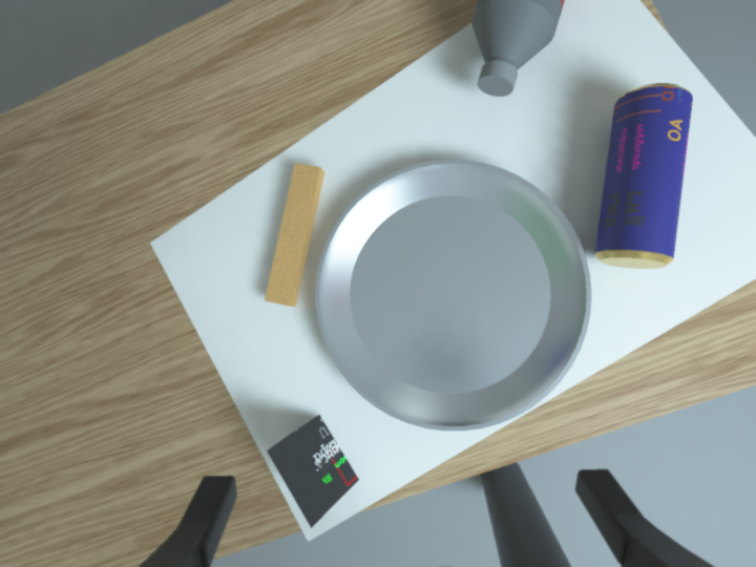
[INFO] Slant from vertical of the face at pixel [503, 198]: 60°
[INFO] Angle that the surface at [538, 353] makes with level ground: 28°
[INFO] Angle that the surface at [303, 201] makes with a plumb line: 90°
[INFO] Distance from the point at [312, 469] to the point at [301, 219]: 216 mm
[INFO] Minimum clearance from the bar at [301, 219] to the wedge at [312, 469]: 100 mm
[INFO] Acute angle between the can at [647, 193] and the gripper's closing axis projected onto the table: 80°
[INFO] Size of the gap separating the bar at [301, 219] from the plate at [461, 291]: 20 mm
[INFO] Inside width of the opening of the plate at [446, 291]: 222 mm
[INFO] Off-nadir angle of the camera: 10°
